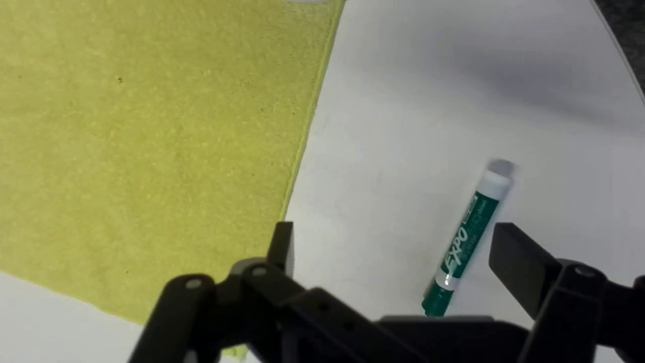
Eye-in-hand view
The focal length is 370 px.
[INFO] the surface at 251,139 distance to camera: 30 centimetres
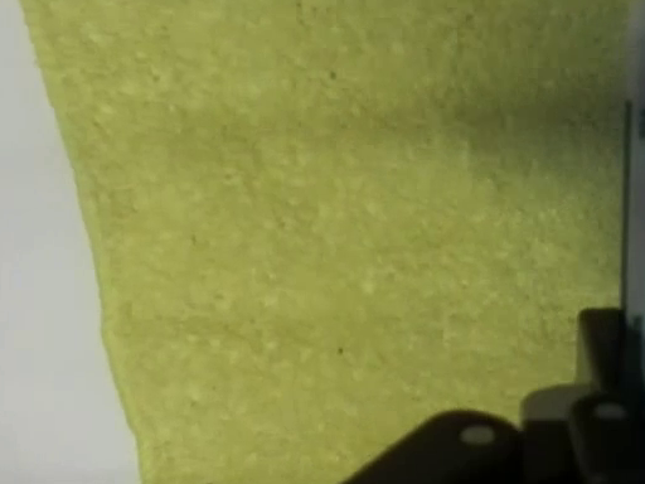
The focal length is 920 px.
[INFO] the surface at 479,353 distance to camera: 20 centimetres
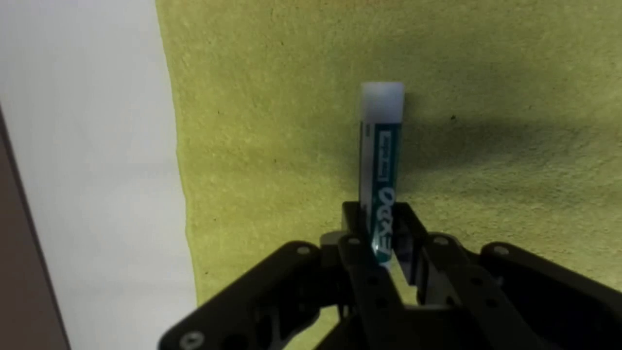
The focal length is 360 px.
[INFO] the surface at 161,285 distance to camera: 24 centimetres
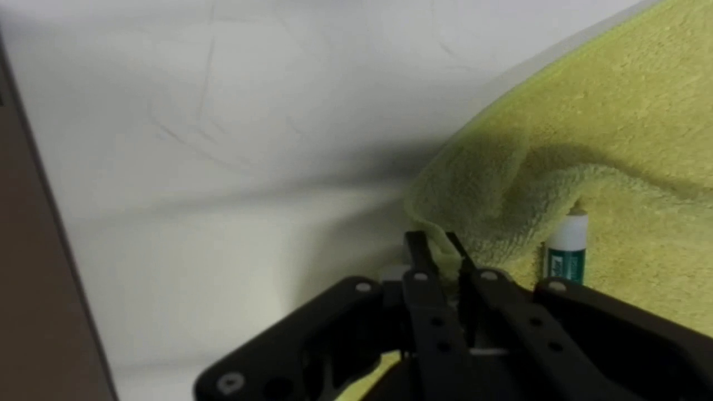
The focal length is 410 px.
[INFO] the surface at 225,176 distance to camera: 20 centimetres
